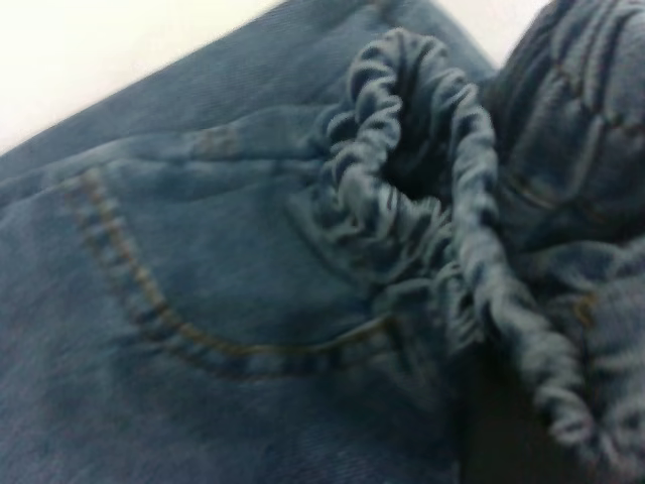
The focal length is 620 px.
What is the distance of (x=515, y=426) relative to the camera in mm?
95

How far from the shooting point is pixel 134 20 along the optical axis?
13.61 inches

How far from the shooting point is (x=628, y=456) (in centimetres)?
10.9

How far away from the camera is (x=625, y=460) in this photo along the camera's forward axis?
11.0 cm

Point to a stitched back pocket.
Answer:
[152, 301]

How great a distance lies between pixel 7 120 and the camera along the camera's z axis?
12.45 inches

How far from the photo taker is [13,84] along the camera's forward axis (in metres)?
0.32

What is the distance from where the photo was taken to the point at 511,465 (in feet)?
0.28

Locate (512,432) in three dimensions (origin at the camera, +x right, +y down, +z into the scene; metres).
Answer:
(0.028, 0.028, 0.094)

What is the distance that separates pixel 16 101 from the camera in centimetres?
32.1
